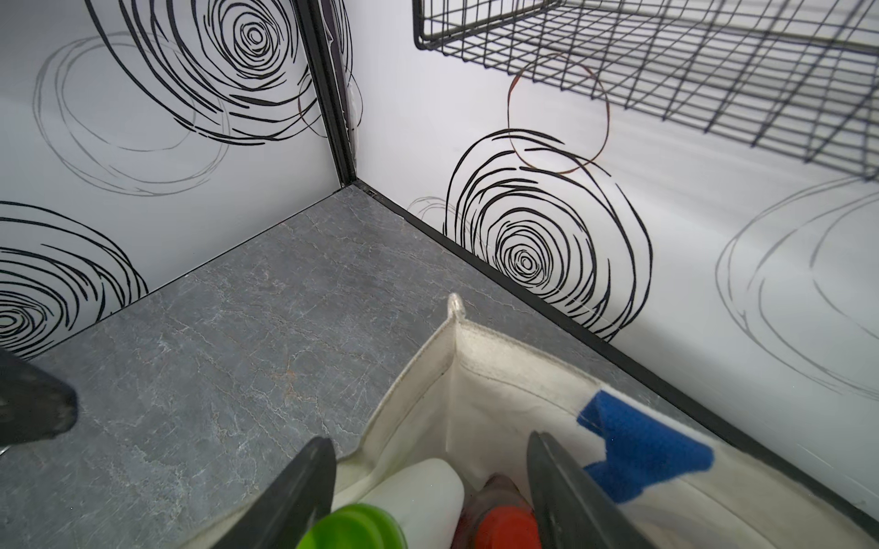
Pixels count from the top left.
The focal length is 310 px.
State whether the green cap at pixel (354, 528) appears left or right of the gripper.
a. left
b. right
a.
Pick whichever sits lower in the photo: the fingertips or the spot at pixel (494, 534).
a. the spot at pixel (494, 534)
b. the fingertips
a.
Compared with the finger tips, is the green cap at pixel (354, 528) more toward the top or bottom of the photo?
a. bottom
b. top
a.
